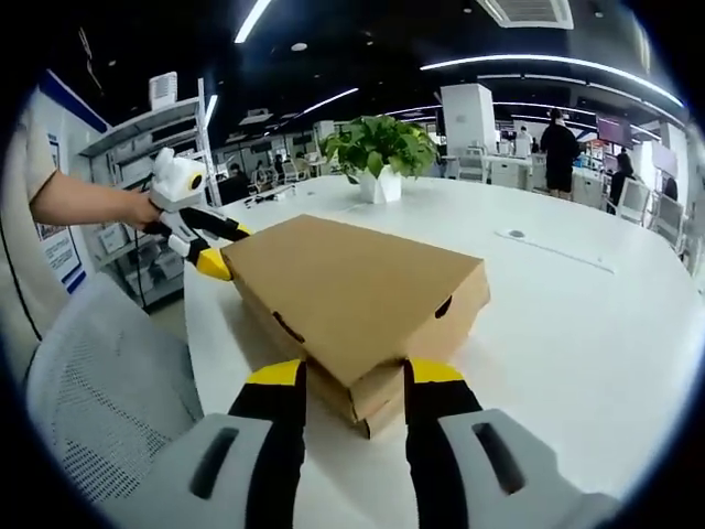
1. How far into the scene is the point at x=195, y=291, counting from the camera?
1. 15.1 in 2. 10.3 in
1
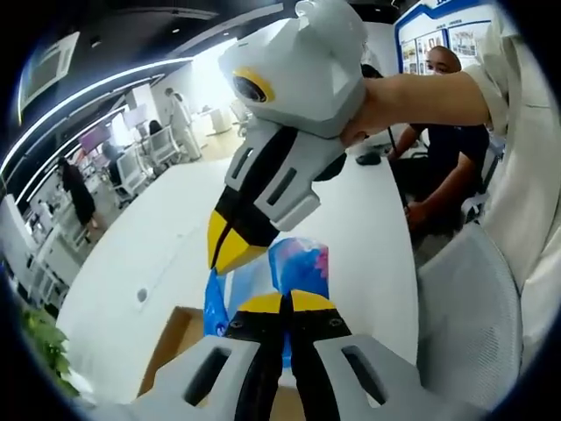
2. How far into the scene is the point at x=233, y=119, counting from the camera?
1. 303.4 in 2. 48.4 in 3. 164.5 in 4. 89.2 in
3
